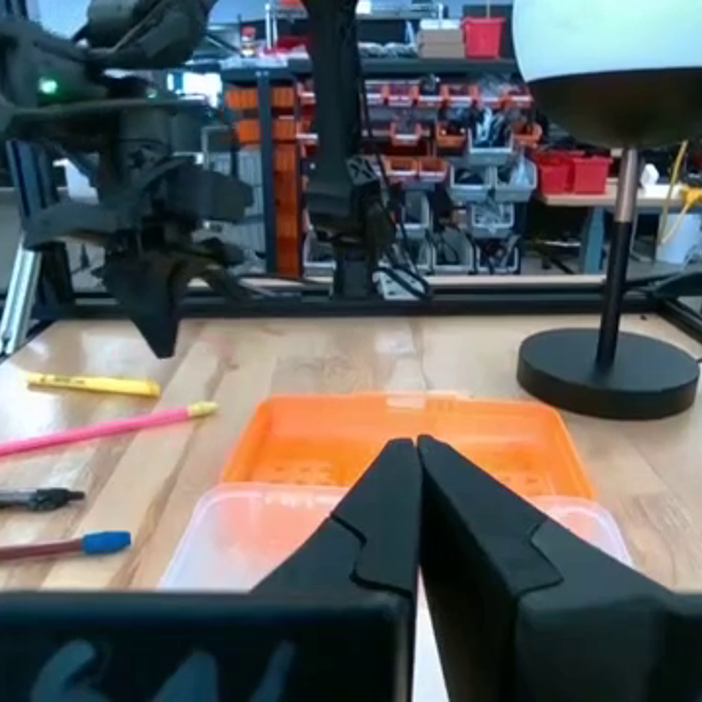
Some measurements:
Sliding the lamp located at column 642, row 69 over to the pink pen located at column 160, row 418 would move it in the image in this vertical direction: down.
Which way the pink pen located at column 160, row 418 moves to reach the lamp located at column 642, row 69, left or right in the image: right.
